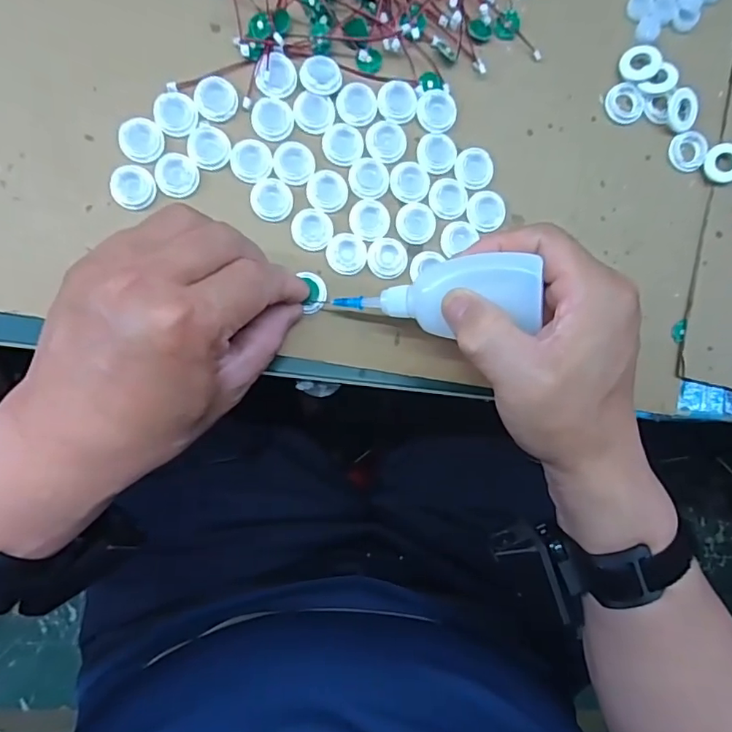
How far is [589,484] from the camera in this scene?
24.4 centimetres

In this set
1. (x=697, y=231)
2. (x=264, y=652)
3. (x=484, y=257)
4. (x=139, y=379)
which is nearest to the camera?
(x=139, y=379)

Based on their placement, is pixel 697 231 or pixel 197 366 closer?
pixel 197 366

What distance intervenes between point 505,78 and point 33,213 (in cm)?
27.4

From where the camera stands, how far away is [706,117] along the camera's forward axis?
325 millimetres

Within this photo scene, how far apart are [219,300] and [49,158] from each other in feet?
0.492

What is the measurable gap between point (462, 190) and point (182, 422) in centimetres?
20.4

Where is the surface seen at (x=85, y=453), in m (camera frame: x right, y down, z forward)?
(-0.126, 0.041, 0.241)

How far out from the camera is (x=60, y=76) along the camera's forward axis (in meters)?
0.310

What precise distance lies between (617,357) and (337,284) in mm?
158

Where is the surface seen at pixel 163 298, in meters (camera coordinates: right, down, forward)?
(-0.082, -0.026, 0.226)

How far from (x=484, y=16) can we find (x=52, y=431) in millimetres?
320

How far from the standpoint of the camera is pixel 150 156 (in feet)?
1.010

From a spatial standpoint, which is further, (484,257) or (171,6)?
(171,6)

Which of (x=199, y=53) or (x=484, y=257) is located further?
(x=199, y=53)

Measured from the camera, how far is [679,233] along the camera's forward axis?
12.63 inches

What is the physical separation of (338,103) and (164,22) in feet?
0.330

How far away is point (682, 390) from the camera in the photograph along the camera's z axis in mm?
314

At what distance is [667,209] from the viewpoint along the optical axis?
32.3 centimetres

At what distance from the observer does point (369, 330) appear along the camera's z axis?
0.311 metres

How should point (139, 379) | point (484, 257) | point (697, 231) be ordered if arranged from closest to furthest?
1. point (139, 379)
2. point (484, 257)
3. point (697, 231)

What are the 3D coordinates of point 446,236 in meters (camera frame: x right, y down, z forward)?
(0.048, -0.073, 0.315)

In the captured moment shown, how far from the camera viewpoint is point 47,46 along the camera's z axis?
0.309 meters
